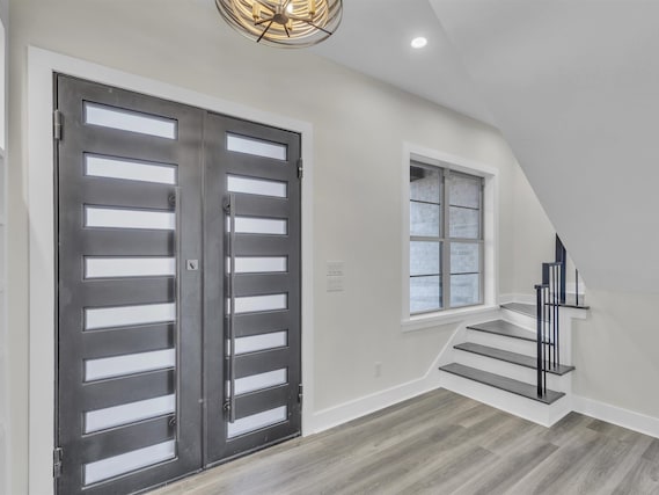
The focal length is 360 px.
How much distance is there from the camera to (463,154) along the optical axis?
12.6 ft

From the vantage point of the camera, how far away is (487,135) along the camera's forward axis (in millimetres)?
4103

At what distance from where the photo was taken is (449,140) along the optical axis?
370 centimetres

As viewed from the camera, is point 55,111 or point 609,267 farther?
point 609,267

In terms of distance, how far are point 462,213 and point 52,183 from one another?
3651 millimetres

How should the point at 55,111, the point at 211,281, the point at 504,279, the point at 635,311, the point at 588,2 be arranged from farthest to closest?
the point at 504,279
the point at 635,311
the point at 211,281
the point at 55,111
the point at 588,2

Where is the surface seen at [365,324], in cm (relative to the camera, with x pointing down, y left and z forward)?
(63, -30, 299)

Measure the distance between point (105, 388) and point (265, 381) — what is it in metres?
0.92

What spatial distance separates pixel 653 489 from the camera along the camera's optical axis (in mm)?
1941

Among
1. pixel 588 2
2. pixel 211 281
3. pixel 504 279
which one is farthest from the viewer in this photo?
pixel 504 279

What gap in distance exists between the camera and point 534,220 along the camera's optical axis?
14.4ft

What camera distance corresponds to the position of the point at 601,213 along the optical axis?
227 cm

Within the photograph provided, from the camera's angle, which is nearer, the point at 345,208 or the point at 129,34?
the point at 129,34

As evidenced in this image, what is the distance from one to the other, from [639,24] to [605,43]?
0.13m

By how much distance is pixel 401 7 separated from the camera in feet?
7.20

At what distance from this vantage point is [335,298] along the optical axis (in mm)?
2807

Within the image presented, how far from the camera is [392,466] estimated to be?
2.23 meters

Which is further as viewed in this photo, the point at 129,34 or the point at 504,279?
the point at 504,279

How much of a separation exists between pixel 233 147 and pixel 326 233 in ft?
2.92

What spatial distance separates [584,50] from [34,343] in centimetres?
290

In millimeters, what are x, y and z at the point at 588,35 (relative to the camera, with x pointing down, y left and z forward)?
(-943, -1156, 1566)

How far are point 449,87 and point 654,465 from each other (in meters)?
3.12

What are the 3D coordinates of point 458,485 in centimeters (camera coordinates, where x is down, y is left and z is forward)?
(136, -74, 204)
